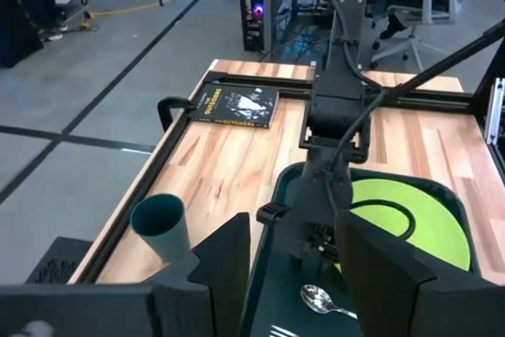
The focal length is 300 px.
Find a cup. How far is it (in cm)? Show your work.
Pixel: (158, 220)
Edges: (154, 195), (164, 261)
Apparent size = √((164 - 154)² + (261 - 195)²) = 67 px
Actual size ≈ 11.3 cm
Distance from the camera = focal length · actual size / apparent size = 300 · 11.3 / 67 = 50.6 cm
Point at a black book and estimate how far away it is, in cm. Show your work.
Pixel: (235, 106)
Edges: (198, 101), (274, 109)
Apparent size = √((274 - 198)² + (109 - 101)²) = 76 px
Actual size ≈ 20.8 cm
Distance from the camera = focal length · actual size / apparent size = 300 · 20.8 / 76 = 82.1 cm
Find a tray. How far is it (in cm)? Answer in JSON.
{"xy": [276, 313], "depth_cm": 45.6}
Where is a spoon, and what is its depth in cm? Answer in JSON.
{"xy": [315, 298], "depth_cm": 46.9}
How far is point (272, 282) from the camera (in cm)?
49.0
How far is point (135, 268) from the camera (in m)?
0.514
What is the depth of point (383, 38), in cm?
257.2
